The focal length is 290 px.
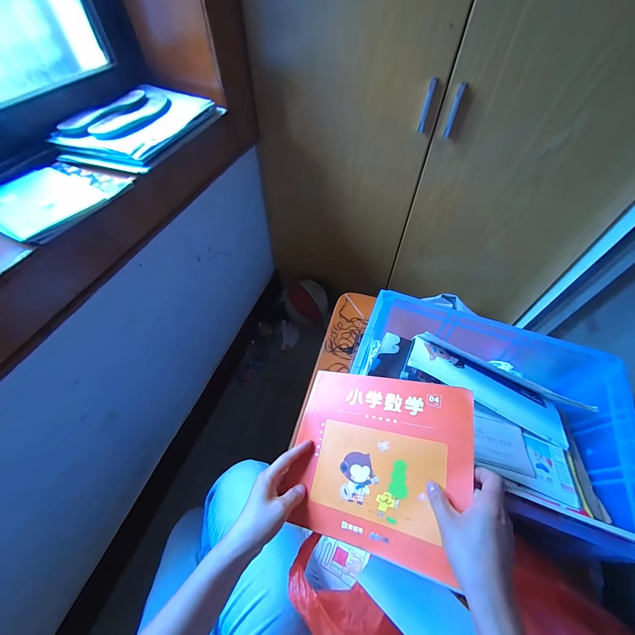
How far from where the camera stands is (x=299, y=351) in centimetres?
124.4

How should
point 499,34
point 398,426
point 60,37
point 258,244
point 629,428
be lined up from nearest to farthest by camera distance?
point 398,426
point 629,428
point 499,34
point 60,37
point 258,244

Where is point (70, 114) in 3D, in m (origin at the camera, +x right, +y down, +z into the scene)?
(-0.525, -0.431, 0.606)

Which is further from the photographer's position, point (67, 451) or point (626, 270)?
point (626, 270)

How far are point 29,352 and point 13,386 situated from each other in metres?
0.057

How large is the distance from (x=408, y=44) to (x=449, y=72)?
109 millimetres

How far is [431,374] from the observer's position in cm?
53.8

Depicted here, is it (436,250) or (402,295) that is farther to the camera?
(436,250)

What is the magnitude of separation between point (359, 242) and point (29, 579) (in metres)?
1.197

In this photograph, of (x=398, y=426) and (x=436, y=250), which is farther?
(x=436, y=250)

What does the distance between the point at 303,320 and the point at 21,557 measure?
1.002 meters

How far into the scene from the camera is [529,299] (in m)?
1.001

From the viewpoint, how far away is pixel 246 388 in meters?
1.167

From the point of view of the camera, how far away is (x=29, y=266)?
0.427 metres

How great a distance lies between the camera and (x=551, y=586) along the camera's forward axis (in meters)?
0.418

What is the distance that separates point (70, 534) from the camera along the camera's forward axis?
64.3 centimetres

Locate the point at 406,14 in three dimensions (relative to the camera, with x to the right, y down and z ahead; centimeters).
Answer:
(17.7, -60.2, 56.7)

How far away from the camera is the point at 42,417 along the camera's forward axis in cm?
51.9

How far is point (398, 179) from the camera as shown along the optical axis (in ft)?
2.778

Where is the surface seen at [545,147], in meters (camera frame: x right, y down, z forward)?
(0.538, -0.401, 0.674)

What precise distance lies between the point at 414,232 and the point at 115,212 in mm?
822

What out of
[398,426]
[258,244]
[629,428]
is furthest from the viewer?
[258,244]

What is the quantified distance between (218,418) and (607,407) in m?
1.103
